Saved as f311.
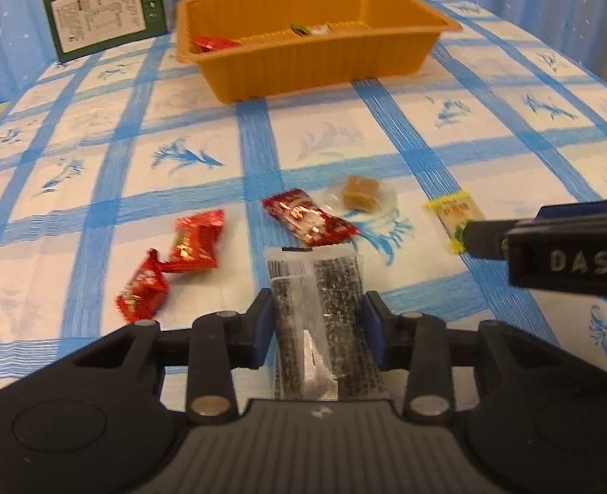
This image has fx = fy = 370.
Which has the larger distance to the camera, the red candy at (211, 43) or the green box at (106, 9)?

the green box

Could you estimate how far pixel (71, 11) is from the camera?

0.413 metres

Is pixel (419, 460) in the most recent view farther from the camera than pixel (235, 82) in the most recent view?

no

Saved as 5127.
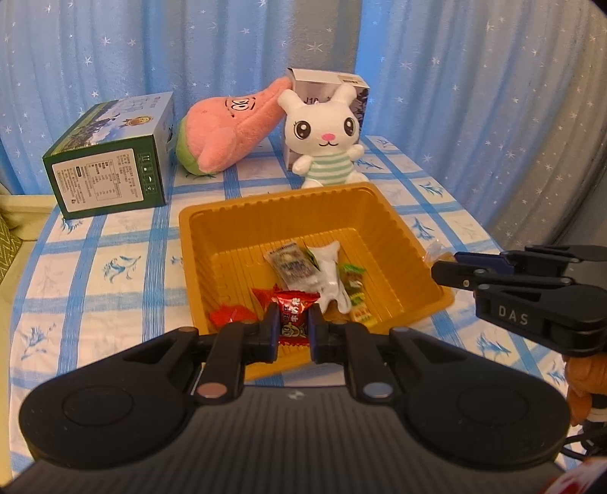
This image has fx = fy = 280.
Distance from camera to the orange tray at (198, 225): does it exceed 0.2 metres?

yes

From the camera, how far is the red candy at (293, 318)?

0.148 metres

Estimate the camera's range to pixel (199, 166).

0.417 metres

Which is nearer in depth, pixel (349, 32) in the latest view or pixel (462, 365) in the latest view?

pixel (462, 365) in the latest view

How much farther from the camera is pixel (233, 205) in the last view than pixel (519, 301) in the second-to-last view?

0.156 metres

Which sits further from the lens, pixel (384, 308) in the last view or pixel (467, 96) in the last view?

pixel (467, 96) in the last view

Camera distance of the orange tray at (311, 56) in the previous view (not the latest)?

0.298 metres

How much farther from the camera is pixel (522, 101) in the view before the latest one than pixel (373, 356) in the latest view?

0.235 metres

